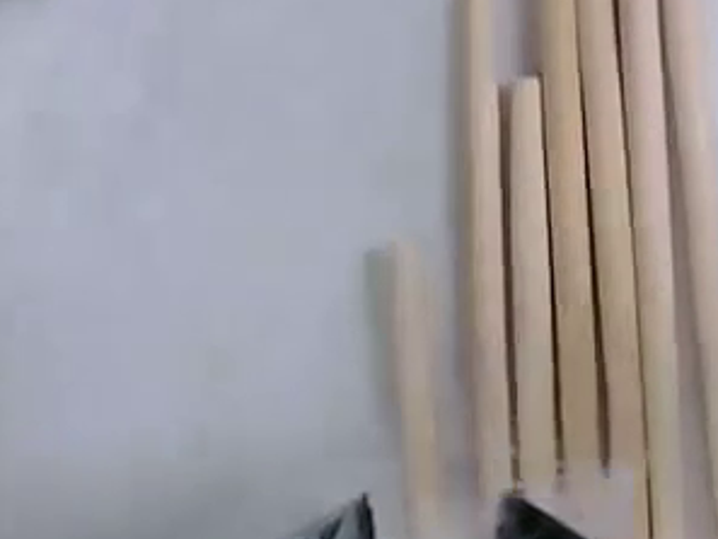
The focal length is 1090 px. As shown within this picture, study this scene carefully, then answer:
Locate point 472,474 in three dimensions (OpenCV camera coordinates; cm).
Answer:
(1.9, 3.5, 18.1)

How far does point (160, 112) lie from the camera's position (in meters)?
0.19

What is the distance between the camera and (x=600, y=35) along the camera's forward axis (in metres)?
0.17

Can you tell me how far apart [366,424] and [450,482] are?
17 millimetres

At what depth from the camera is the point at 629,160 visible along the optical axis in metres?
0.18

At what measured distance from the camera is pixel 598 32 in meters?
0.17

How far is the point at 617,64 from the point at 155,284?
8.6cm

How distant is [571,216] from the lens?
0.17 metres

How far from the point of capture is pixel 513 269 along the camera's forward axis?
0.18 metres

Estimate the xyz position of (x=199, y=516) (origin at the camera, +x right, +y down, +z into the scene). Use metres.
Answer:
(-0.028, 0.043, 0.192)

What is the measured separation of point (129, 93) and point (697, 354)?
0.10 metres

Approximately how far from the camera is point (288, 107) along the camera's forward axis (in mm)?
187

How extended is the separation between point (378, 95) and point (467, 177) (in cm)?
2.0

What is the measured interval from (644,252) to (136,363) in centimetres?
9.0

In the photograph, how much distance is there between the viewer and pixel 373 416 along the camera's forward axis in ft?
0.60

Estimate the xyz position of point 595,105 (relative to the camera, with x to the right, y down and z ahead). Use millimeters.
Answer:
(38, -26, 175)

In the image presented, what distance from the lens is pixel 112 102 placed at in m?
0.19
